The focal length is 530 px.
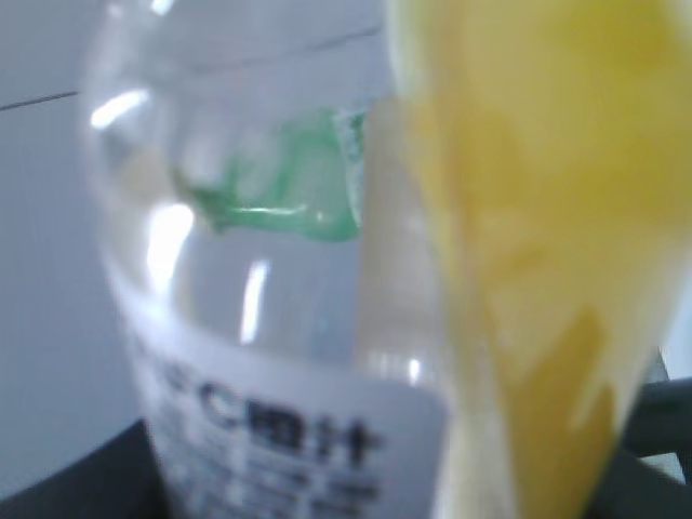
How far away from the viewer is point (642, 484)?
0.223 ft

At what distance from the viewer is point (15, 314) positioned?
0.302 m

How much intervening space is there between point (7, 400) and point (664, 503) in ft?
1.086

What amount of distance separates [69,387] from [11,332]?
0.046 meters

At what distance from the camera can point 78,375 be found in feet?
0.980

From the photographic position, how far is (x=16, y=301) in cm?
30.3

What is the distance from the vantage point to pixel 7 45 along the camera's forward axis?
12.45 inches

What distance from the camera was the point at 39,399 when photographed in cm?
29.8

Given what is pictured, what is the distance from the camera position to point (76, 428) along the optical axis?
29.5 cm

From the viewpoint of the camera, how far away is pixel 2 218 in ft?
1.008

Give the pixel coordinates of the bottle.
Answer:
(280, 431)

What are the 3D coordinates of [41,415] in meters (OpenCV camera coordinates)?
(-0.170, 0.095, 0.297)

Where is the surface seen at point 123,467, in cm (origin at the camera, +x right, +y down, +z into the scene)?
(-3.0, 3.0, 7.2)
